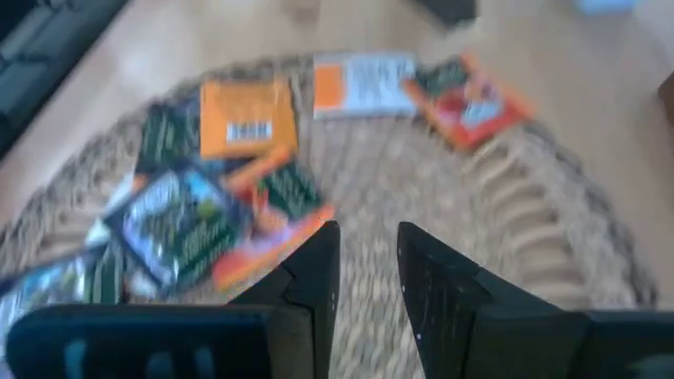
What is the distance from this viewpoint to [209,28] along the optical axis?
346 mm

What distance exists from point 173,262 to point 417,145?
167 mm

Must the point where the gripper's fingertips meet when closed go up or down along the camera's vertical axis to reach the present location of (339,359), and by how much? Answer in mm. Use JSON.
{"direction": "down", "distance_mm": 63}

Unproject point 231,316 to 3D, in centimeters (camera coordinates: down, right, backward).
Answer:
(1.4, -1.1, -3.6)

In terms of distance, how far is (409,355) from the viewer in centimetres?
16.1

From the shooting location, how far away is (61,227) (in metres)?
0.221

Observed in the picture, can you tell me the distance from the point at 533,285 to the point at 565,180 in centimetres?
7.5

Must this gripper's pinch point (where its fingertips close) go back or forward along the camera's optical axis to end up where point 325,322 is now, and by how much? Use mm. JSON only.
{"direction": "back", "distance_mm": 30}

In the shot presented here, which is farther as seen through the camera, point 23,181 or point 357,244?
point 23,181

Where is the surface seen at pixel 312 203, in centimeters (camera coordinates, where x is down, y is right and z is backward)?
(1.0, -1.4, -20.9)

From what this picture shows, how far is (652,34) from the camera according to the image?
0.284 m

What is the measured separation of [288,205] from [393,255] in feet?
0.226

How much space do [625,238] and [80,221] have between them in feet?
1.075

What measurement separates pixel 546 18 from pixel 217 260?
0.345 metres

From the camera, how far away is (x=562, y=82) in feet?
0.855

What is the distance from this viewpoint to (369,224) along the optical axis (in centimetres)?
20.2

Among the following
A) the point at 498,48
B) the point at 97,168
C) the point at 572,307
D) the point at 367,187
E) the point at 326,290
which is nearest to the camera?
the point at 326,290

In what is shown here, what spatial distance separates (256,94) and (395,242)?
0.500 feet

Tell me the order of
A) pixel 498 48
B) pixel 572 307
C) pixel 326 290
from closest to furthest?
pixel 326 290
pixel 572 307
pixel 498 48

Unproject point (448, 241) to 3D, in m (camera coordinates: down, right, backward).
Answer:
(0.030, 0.063, -0.192)

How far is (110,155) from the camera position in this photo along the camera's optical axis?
0.253m

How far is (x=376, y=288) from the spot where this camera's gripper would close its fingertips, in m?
0.080

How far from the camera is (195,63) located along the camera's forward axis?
314mm

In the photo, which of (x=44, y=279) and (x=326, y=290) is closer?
(x=326, y=290)

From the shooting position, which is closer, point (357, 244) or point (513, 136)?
point (357, 244)

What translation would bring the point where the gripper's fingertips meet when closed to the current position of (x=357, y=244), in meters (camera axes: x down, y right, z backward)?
(0.014, 0.002, -0.087)

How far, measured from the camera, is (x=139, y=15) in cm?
37.7
